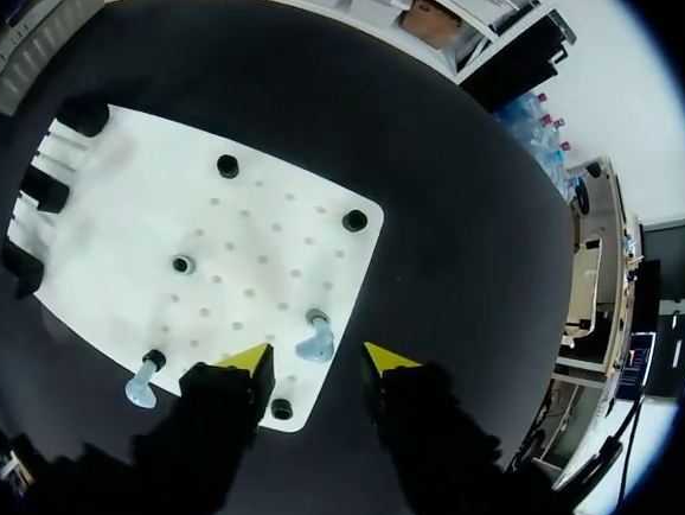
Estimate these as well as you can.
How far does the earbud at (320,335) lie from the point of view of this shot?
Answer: Roughly 119 mm from the viewpoint.
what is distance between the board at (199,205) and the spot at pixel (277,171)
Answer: Straight line: 51 mm.
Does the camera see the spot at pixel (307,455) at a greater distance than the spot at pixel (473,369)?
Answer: no
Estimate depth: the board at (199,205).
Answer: 124 mm from the camera.
